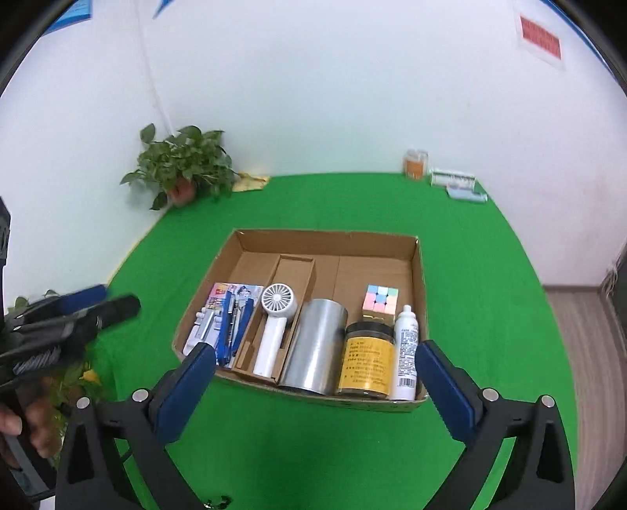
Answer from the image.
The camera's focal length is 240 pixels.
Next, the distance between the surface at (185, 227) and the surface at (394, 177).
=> 27.4in
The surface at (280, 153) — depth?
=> 30.7in
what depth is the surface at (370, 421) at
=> 10.9in
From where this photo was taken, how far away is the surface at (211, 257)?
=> 22.0in
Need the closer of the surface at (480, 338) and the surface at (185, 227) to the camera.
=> The surface at (480, 338)
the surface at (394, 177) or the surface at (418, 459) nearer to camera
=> The surface at (418, 459)
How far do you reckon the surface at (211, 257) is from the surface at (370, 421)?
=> 19.3in
